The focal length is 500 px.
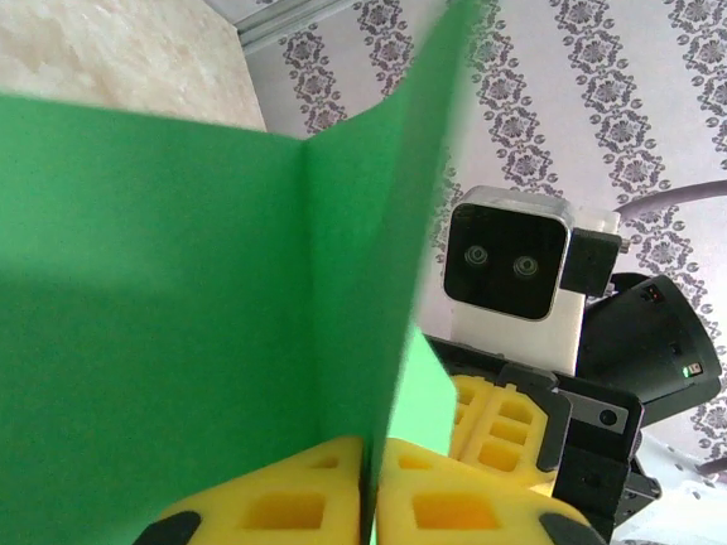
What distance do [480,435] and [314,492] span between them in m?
0.089

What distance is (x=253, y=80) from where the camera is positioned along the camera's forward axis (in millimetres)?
822

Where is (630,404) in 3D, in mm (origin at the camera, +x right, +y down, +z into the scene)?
(99, 49, 182)

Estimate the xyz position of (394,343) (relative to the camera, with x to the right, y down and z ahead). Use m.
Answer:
(0.005, 0.011, 0.079)

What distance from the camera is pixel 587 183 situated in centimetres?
69.5

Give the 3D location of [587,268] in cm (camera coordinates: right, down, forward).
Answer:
(8.0, -0.2, 17.7)

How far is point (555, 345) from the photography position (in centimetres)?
19.6

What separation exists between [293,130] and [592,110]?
449 millimetres

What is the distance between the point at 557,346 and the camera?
0.644 feet

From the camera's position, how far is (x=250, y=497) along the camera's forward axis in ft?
0.227

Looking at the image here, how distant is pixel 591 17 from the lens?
69.2cm

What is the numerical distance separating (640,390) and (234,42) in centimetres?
70.4

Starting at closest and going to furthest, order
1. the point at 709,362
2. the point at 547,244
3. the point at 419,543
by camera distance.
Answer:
the point at 419,543 → the point at 547,244 → the point at 709,362

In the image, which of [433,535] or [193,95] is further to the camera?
[193,95]

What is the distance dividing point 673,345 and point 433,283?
20.69 inches

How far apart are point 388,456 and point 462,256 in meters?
0.115

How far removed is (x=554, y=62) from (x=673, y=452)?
564 millimetres

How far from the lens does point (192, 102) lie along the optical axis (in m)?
0.544

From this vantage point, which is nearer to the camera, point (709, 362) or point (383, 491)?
point (383, 491)

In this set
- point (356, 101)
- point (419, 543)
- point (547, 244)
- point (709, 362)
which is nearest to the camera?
point (419, 543)

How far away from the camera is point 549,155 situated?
0.709 m

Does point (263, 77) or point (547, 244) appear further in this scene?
point (263, 77)

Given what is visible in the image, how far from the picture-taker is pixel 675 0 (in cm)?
66.3
